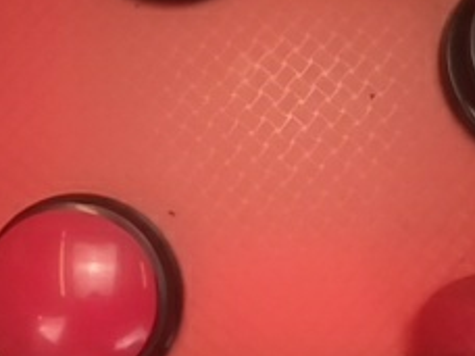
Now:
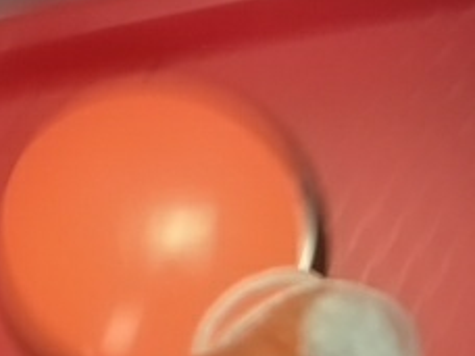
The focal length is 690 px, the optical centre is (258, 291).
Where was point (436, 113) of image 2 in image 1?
out of view
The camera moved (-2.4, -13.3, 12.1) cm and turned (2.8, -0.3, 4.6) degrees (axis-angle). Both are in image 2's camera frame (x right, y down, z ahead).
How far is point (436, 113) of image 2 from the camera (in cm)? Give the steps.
Match in image 1: out of view, so can't triangulate
Depth by eye ≈ 18.9 cm
